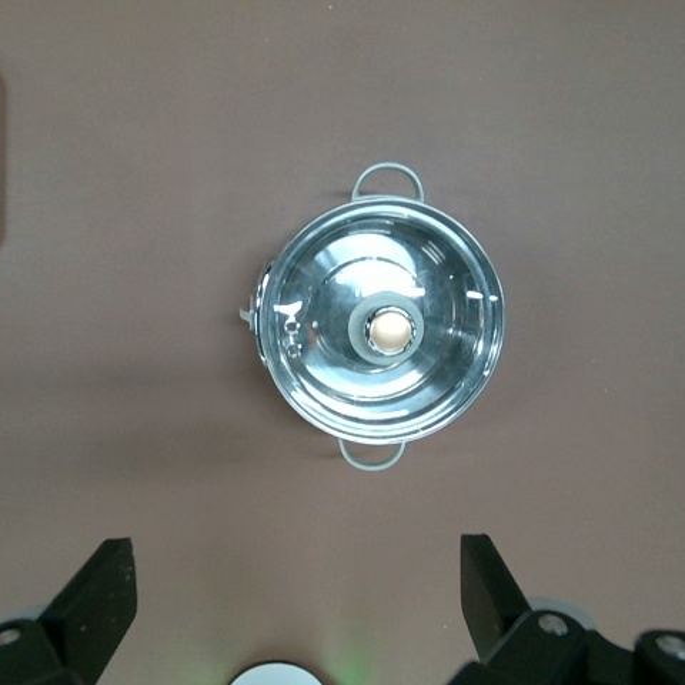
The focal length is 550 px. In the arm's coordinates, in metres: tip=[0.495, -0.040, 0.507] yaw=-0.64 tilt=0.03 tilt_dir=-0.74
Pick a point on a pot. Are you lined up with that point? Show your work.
Pot: at (381, 337)
Where the gripper would land: (308, 352)
Gap right in the picture ≈ 0.066 m
Gap up in the picture ≈ 0.027 m
Picture right, in the arm's axes = (cos(yaw), sin(yaw)) = (cos(-0.64), sin(-0.64)) = (0.802, -0.597)
Picture up, in the arm's axes = (-sin(yaw), cos(yaw)) = (0.597, 0.802)
Move = gap right · picture right + gap up · picture up = 0.066 · (0.802, -0.597) + 0.027 · (0.597, 0.802) = (0.069, -0.018) m
Goal = tip + move = (0.495, -0.040) + (0.069, -0.018) = (0.564, -0.058) m
Distance to move = √(0.069² + (-0.018)²) = 0.071 m
Lined up (within 0.02 m)? 0.071 ≥ 0.02, so no
